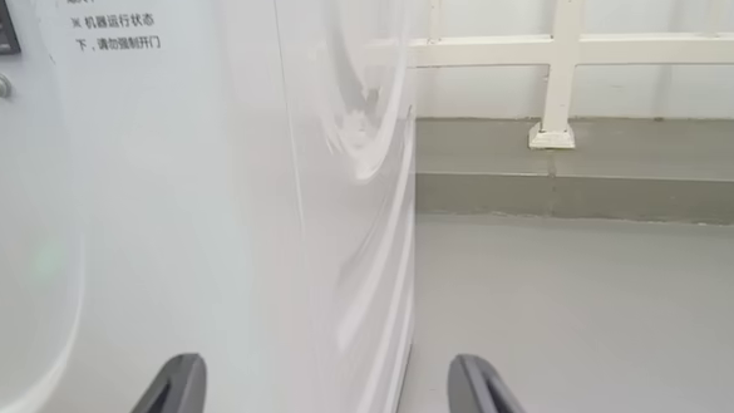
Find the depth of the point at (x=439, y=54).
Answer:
around 1.183 m
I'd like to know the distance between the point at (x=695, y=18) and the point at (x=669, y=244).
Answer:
around 0.420 m
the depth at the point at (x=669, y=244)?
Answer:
around 1.014 m
